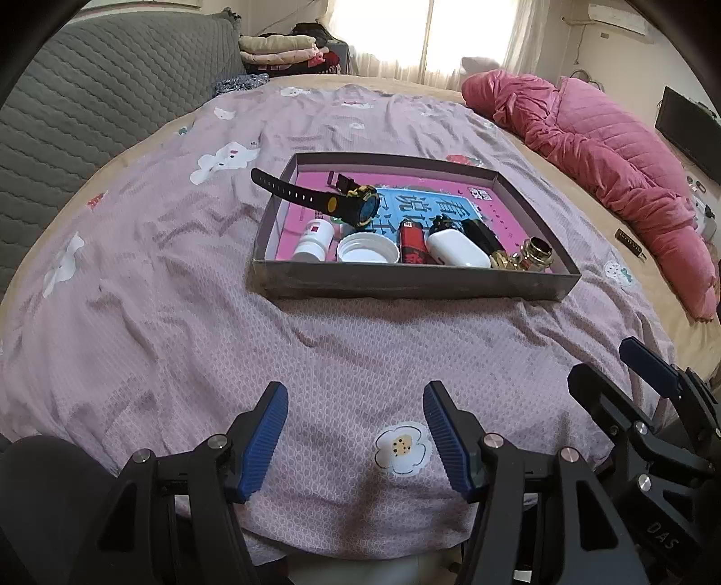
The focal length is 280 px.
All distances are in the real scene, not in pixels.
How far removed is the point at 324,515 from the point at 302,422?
0.194 ft

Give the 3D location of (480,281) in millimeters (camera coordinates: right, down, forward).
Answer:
(99, -28, 208)

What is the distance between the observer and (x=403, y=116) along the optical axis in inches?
22.10

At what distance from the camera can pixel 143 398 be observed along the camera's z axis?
147 mm

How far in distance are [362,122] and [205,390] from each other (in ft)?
1.958

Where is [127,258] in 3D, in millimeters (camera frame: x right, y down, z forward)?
(-248, -61, 218)

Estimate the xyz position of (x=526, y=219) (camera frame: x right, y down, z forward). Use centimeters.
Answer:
(21.7, -12.4, 29.4)

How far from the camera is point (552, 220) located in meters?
0.344

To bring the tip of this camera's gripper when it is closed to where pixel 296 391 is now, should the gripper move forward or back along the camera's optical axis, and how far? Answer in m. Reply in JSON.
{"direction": "forward", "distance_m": 0.038}

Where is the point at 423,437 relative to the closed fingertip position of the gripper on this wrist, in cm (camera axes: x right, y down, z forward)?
(4.1, 4.1, 2.5)

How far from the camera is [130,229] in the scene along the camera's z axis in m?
0.246

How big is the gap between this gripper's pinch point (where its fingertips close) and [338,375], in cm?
5.1

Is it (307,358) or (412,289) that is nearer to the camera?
(307,358)

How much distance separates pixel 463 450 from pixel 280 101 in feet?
2.891

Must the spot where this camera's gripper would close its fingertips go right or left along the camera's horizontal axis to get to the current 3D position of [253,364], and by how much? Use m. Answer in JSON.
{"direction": "left", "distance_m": 0.070}

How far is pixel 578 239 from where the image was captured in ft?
1.017

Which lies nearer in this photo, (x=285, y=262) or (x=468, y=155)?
(x=285, y=262)

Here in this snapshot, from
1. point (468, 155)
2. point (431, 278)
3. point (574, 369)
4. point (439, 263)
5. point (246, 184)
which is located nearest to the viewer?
point (574, 369)

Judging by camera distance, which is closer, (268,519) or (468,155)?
(268,519)

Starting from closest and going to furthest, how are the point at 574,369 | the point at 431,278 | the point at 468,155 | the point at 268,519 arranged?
the point at 574,369 < the point at 268,519 < the point at 431,278 < the point at 468,155

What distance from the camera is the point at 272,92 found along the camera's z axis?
0.688 metres

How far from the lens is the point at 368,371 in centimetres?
18.4

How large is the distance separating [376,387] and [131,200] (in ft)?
1.390

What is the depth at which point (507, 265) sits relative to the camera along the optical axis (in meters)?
0.218

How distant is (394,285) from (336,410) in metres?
0.103

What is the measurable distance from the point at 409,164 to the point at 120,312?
0.388m

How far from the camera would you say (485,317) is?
0.223 meters
